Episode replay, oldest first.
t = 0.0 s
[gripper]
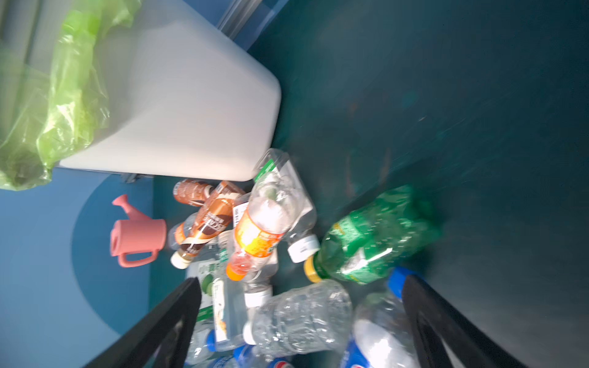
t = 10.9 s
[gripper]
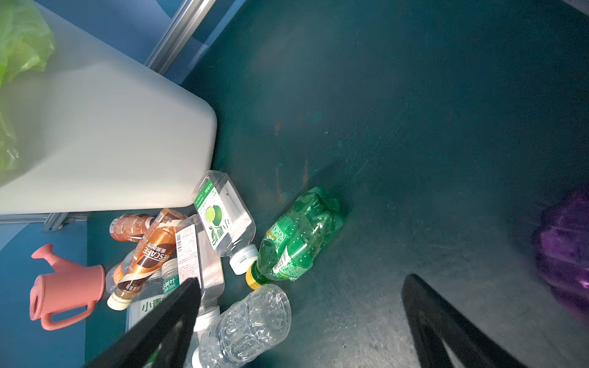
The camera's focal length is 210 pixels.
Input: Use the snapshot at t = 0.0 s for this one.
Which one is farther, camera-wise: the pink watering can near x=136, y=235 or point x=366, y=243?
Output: Probably the pink watering can near x=136, y=235.
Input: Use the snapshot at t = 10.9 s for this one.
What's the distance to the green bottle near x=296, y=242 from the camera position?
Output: The depth is 23.1 cm.
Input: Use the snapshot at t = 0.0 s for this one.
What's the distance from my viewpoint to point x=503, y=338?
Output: About 16.5 cm.
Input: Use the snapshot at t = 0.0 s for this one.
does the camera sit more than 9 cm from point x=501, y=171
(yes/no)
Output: Yes.
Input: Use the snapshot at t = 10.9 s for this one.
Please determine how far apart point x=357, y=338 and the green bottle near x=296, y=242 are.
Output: The distance is about 11.6 cm.
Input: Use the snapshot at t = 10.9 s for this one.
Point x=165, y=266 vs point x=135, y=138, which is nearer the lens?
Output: Point x=135, y=138.
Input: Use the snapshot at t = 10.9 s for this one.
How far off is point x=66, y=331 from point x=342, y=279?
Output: The distance is about 84.5 cm.
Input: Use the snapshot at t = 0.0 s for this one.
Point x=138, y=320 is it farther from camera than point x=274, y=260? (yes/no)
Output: Yes.
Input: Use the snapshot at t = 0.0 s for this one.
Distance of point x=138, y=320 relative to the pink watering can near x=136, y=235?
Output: It comes to 28.4 cm.
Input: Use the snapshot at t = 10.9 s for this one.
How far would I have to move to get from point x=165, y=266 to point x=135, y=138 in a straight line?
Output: Close to 21.4 cm.
